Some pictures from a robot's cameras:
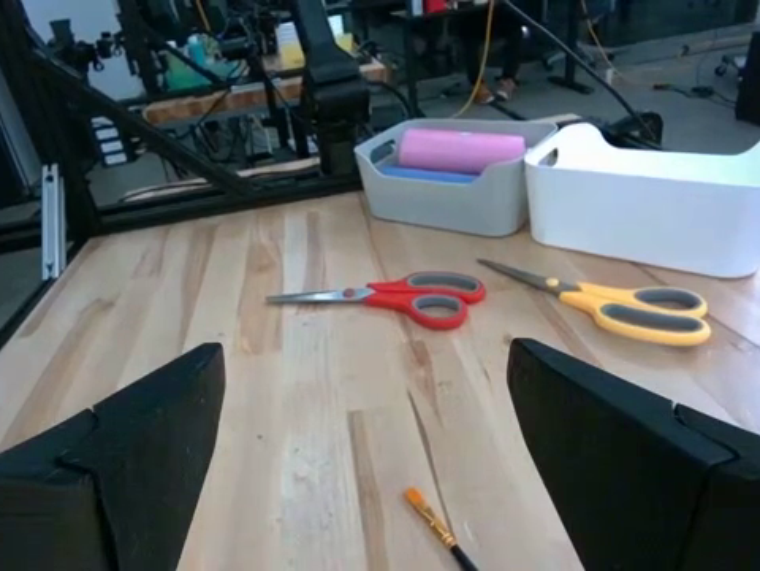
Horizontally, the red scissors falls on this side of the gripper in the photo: right
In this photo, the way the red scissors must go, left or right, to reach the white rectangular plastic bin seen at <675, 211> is right.
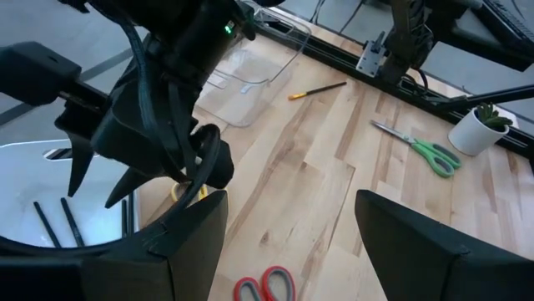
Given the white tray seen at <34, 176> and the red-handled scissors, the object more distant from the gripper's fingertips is the white tray.
